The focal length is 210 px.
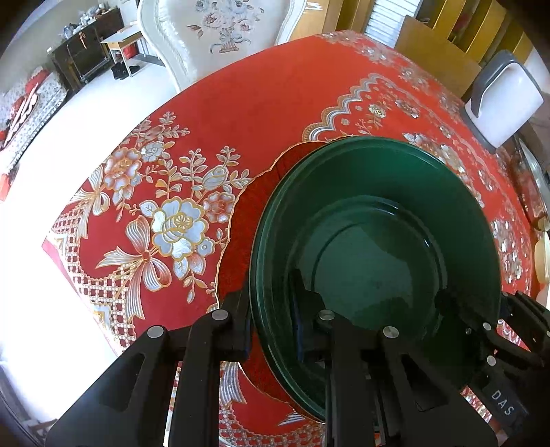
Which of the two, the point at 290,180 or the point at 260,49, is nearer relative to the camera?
the point at 290,180

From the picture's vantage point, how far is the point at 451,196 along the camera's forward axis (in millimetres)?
118

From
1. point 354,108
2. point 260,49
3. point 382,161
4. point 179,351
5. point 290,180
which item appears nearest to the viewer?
point 179,351

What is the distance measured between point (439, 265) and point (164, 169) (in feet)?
0.859

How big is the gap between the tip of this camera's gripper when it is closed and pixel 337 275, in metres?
0.044

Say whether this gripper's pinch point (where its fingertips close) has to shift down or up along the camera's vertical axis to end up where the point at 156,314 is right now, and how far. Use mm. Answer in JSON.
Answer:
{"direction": "down", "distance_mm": 34}

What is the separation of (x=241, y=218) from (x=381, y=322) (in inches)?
4.76

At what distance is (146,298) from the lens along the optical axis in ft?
0.457

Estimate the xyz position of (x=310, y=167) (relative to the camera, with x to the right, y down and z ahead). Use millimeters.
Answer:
(21, -31, 110)

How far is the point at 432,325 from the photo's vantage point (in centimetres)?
11.8

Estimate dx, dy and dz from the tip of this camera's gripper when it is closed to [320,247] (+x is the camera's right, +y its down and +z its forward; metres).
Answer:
(0.032, -0.020, 0.008)

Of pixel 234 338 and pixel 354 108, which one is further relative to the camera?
pixel 354 108

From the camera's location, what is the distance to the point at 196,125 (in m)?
0.199

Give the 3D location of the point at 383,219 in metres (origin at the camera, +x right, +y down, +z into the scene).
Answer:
(0.086, -0.005, 0.149)

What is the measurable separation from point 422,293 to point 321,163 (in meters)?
0.130

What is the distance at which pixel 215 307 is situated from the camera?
0.143 metres

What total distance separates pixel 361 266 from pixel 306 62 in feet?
1.047

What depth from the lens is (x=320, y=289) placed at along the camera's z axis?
0.132m

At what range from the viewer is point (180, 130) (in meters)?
0.197

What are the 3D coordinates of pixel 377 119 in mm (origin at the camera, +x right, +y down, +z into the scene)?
(137, -138, 228)

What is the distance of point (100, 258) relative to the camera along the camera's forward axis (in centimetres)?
14.4

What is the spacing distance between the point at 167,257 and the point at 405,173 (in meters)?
0.192

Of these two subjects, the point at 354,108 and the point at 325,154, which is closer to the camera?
the point at 325,154

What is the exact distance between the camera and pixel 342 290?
134 mm

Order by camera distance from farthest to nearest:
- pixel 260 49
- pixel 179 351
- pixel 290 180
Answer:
pixel 260 49
pixel 290 180
pixel 179 351

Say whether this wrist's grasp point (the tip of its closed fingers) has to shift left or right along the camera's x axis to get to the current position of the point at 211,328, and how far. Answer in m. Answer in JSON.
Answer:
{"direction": "left", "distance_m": 0.022}

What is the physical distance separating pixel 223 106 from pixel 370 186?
18.3 centimetres
